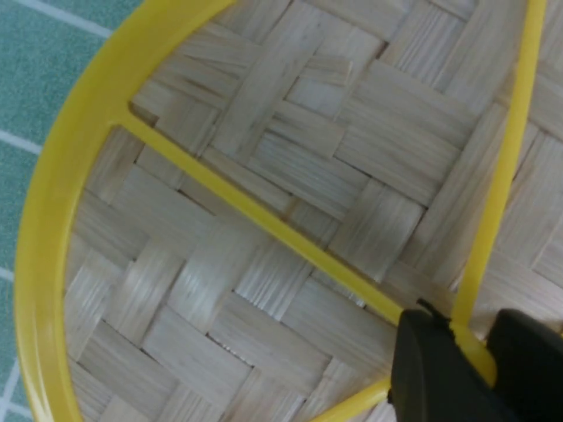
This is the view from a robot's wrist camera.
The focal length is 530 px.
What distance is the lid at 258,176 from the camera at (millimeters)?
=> The lid at 258,176 sits about 138 mm away.
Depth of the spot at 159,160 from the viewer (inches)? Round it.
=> Around 5 in.
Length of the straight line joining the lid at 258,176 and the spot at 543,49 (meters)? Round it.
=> About 0.08 m apart.
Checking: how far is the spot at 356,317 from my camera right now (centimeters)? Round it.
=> Looks like 14 cm.
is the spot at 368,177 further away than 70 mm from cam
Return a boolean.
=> True
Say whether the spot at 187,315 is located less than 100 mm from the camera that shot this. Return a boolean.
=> False
